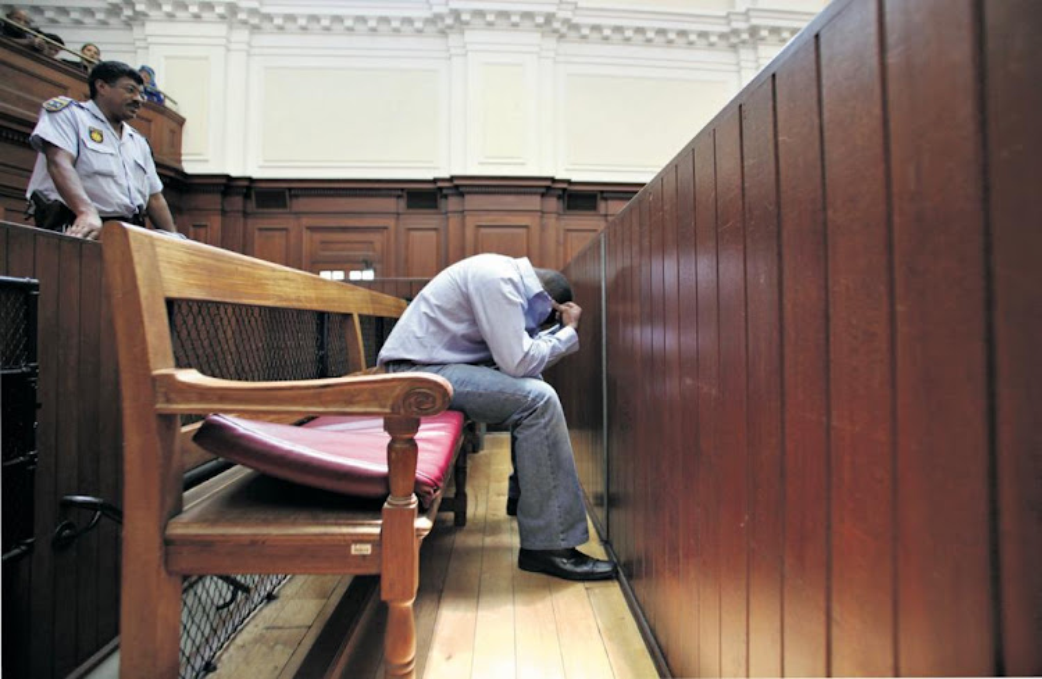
the seated man near (509, 388) vs the spot at pixel (1038, 278) closest = spot at pixel (1038, 278)
the black leather shoe near (566, 564) camera depth (inches) = 65.3
the spot at pixel (391, 526) camera range (inches) = 37.0
depth at the spot at pixel (964, 467) (inches) = 22.0
distance camera to the spot at pixel (1038, 189) (inches) = 20.4
